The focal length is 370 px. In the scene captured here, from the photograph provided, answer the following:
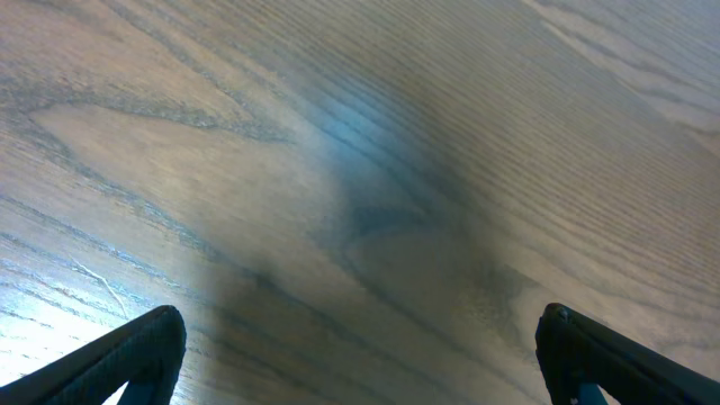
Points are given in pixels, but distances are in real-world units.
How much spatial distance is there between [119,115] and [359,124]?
0.360ft

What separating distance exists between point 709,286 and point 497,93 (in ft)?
0.678

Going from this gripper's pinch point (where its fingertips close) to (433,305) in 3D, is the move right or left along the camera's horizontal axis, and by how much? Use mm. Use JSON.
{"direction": "right", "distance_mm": 39}

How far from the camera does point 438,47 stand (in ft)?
0.729

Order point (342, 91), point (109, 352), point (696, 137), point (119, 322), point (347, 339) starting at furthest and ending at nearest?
point (696, 137) > point (342, 91) > point (347, 339) > point (119, 322) > point (109, 352)

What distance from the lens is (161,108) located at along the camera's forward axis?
0.161 metres

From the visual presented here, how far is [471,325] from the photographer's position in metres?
0.188

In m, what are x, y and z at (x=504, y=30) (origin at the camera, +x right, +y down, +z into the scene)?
(0.100, -0.115, 0.246)

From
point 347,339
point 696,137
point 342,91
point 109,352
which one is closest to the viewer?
point 109,352

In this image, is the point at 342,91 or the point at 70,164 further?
the point at 342,91

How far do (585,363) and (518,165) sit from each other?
16.7 centimetres

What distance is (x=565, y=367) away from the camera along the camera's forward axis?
81mm

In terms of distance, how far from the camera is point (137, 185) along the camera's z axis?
0.497 feet

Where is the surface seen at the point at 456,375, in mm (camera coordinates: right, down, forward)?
(49, 86, 179)

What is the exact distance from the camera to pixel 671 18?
319 mm

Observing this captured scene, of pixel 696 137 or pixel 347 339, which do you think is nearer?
pixel 347 339

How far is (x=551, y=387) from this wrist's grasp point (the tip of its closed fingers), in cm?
4.9

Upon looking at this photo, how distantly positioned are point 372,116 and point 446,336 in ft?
0.393

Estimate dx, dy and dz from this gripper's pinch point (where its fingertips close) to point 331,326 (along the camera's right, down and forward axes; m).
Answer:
(-0.011, 0.022, 0.070)

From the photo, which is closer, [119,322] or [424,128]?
[119,322]

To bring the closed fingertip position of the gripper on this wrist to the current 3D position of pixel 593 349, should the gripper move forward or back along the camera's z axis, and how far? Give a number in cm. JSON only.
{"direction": "back", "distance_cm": 2.3}

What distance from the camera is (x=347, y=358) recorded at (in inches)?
6.46

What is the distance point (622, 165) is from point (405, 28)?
0.180 meters

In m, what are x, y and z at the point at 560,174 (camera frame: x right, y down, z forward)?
(0.131, -0.017, 0.233)

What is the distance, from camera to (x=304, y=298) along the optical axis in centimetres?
16.4

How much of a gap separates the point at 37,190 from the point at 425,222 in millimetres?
169

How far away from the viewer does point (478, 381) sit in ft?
0.599
